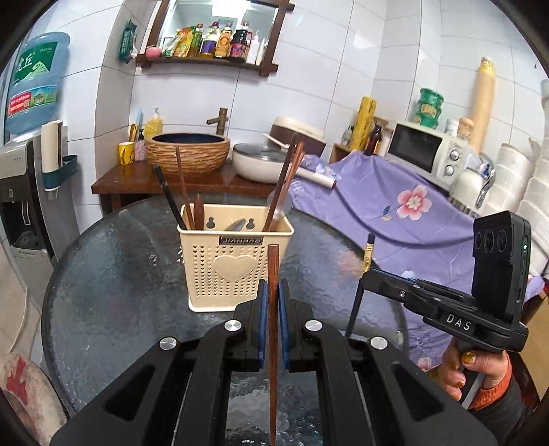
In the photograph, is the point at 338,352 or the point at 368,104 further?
the point at 368,104

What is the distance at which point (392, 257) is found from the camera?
70.7cm

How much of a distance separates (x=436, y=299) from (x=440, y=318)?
0.015m

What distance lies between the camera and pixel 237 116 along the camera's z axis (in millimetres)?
1043

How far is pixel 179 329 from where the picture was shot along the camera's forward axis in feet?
0.882

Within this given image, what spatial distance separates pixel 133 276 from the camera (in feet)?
1.069

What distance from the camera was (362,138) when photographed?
3.617 feet

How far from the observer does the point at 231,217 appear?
304 mm

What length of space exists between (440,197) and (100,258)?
108.5cm

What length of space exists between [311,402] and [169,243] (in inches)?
16.30

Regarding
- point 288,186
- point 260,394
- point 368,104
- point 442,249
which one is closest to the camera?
point 260,394

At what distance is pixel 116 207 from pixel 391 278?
929mm

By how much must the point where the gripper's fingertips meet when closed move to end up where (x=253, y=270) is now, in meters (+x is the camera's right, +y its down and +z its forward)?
(-0.028, 0.020, 0.154)

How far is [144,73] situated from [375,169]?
4.389 feet

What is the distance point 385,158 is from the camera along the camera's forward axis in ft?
3.221

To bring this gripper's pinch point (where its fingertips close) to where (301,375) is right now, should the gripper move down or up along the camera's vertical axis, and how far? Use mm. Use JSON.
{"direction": "down", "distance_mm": 170}

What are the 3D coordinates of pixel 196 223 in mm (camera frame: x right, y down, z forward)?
(-108, -10, 278)

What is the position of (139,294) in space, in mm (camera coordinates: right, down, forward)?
(-232, 109, 298)

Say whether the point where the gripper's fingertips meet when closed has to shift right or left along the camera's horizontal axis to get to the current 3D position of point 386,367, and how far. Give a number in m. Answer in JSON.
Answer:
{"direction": "right", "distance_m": 0.037}

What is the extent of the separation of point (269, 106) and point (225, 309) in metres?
1.121

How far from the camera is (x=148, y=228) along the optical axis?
461 mm

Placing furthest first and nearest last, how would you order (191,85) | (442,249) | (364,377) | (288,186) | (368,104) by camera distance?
1. (368,104)
2. (191,85)
3. (442,249)
4. (288,186)
5. (364,377)

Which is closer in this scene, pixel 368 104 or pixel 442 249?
pixel 442 249

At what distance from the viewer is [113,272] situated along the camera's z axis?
0.316m

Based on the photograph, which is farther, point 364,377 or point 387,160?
point 387,160

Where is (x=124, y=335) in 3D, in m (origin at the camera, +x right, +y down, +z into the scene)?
(-0.222, 0.156, 0.225)

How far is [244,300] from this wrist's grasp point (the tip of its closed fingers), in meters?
0.209
